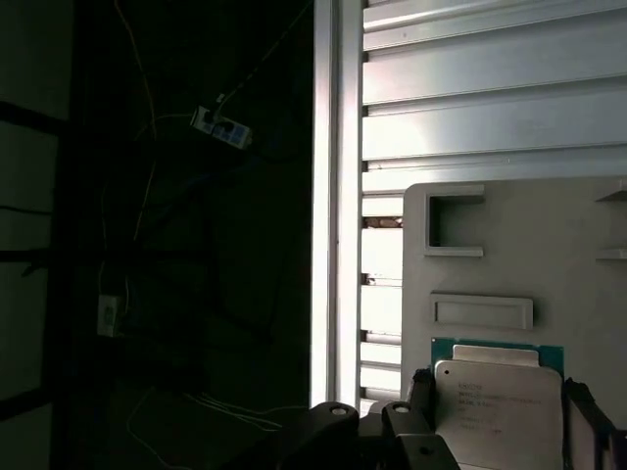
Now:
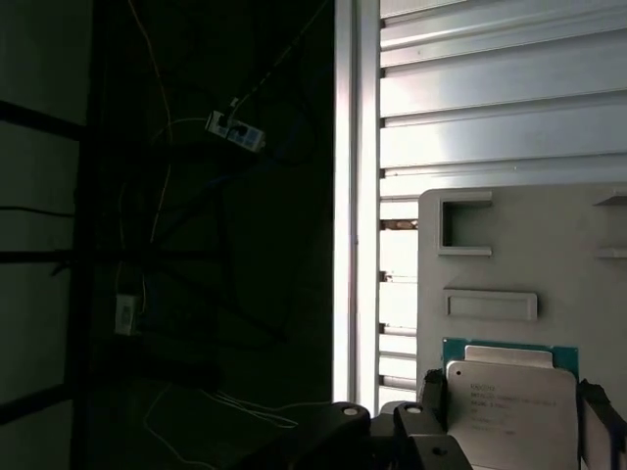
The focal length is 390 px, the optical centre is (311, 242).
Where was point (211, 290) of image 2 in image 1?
[195, 290]
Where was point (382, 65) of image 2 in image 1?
[365, 48]
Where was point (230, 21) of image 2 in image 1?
[216, 14]
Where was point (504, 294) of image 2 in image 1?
[496, 298]
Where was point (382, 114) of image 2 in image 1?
[365, 101]
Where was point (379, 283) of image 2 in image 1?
[361, 286]
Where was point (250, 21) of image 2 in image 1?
[236, 15]
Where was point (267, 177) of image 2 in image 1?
[254, 175]
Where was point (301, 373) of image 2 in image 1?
[287, 375]
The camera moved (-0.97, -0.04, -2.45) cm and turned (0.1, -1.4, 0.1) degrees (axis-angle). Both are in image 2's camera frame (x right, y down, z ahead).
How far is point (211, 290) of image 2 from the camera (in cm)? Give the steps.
Same point in image 1: (195, 290)
Lens distortion: small
Without the rotation = (195, 290) rotated by (-0.1, 1.4, -0.1) degrees = (205, 291)
Disparity in x = 205 − 211 = -6 px, too small to triangulate
Depth by eye ≈ 126.9 cm
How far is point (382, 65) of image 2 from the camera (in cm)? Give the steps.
Same point in image 1: (365, 48)
Lens distortion: small
Without the rotation = (365, 48) rotated by (-0.1, 1.4, -0.1) degrees = (374, 48)
Disparity in y = 48 − 65 = -17 px
Pixels from centre = 48 − 242 = -194 px
Depth = (focal length × move down − pixels from centre × move ahead) ÷ disparity = (390 × (-0.04) − (-194) × (-2.45)) ÷ (-17) = (-15.6 − 475.3) ÷ (-17) = -490.9 ÷ (-17) = 28.9 cm
